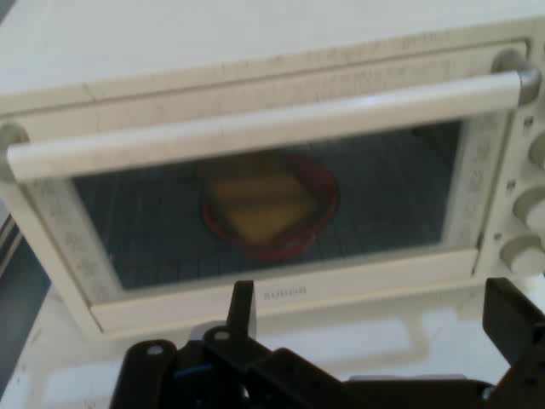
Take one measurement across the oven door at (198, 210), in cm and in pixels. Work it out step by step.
True size ≈ 38.8 cm
Edges: (28, 239), (498, 160)
Size in pixels = √((498 - 28)² + (239 - 160)²) = 477 px
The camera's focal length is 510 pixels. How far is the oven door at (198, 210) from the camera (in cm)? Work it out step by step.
Depth = focal length × true size / size in pixels = 510 × 38.8 / 477 = 41.5 cm
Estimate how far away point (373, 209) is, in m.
0.46
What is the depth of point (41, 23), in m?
0.45
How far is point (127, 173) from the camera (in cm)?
40.3
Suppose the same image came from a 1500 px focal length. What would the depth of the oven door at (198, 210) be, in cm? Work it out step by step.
Depth = focal length × true size / size in pixels = 1500 × 38.8 / 477 = 122.0 cm
